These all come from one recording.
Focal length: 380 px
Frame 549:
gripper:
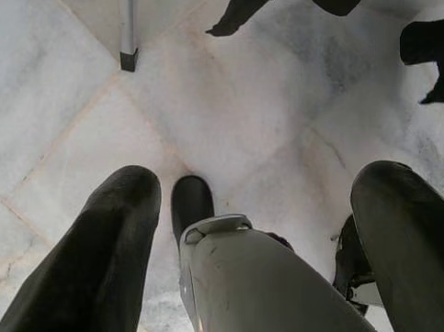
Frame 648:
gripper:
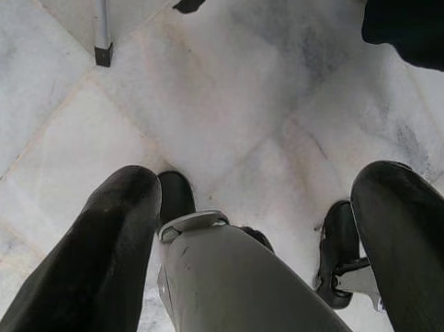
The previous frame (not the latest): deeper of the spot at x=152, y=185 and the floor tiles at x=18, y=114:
The floor tiles at x=18, y=114.
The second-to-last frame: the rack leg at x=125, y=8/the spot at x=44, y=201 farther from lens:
The spot at x=44, y=201.
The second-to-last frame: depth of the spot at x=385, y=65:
65.9 cm.
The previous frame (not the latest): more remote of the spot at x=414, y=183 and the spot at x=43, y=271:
The spot at x=414, y=183.
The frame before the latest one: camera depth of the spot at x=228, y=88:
63.2 cm.
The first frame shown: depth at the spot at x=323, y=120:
65.2 cm.
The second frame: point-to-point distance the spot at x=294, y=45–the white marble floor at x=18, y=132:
47.4 cm.
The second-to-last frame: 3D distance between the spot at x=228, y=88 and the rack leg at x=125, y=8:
20.5 cm.
